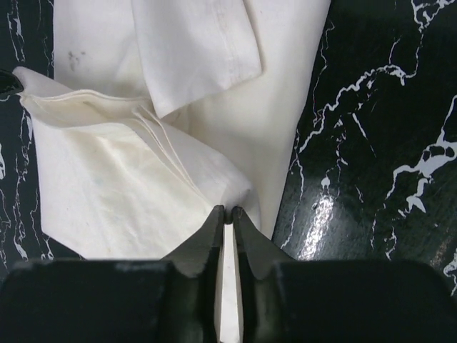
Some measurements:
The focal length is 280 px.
How far away is the cloth at x=154, y=123 from the hand's fingertips? No need to be exact.
100 mm.
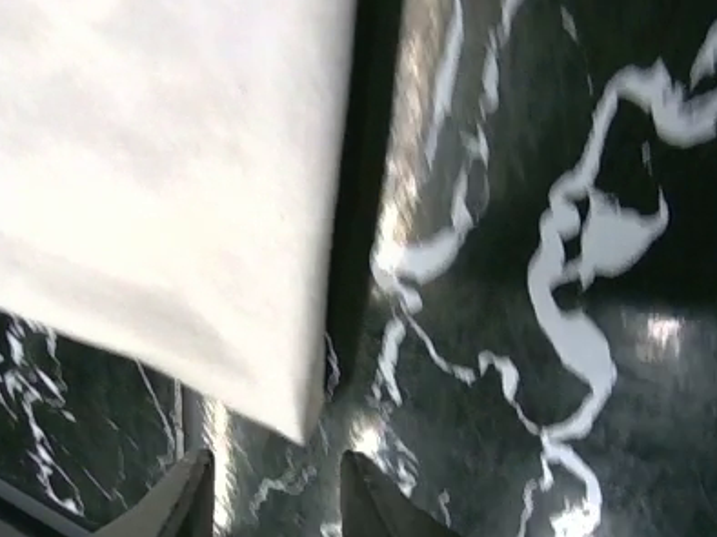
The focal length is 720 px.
How far away is the cloth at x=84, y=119 from the hand's fingertips? No need to be exact.
109 mm.
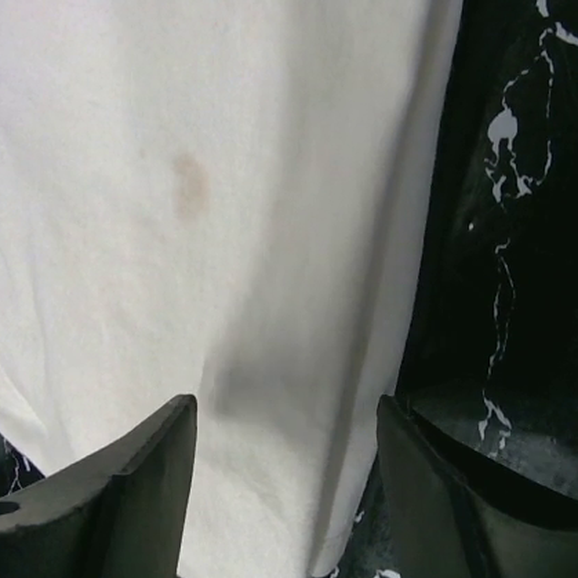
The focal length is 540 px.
How far away is the cloth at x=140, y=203 from the hand's fingertips? No need to be exact.
67 mm.
